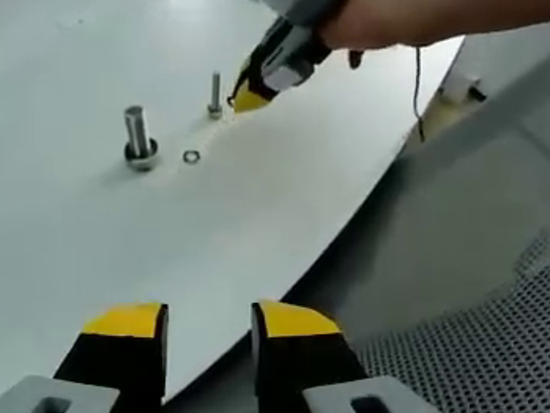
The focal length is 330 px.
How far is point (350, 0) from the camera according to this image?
0.690 ft

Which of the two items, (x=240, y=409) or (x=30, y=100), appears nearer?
(x=240, y=409)

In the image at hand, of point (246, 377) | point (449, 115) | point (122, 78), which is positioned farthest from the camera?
point (449, 115)

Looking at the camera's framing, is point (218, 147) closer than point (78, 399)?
No

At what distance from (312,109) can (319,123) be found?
28 millimetres

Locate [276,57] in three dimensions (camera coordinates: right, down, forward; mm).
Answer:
(5, -122, 258)

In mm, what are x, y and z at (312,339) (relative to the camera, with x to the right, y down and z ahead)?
(12, 38, 91)

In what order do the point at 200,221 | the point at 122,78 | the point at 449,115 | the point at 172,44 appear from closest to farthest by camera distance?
1. the point at 200,221
2. the point at 122,78
3. the point at 172,44
4. the point at 449,115

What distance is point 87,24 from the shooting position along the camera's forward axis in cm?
49.1

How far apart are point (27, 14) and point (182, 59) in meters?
0.466

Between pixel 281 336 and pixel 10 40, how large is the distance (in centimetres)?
71.2

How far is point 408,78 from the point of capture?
0.523 meters

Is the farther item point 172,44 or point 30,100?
point 172,44

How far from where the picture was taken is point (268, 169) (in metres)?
0.354

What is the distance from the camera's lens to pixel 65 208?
0.282m

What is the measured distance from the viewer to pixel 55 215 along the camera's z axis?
0.904ft

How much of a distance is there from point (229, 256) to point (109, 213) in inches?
4.81

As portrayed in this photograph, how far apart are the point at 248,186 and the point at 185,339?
0.535 feet

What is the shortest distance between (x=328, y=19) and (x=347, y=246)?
212 mm

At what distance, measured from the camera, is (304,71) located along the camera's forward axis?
10.20 inches

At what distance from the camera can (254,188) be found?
33.8 cm

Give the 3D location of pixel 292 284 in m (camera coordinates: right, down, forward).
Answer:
(0.017, 0.068, 0.288)

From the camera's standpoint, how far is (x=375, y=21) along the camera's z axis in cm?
20.6
